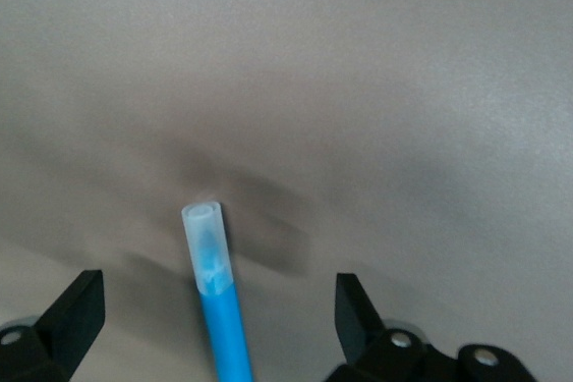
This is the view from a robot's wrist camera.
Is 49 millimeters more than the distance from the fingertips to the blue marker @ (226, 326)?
Yes.

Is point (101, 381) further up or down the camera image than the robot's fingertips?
Down.

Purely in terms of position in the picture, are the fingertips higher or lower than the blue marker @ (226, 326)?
Higher.

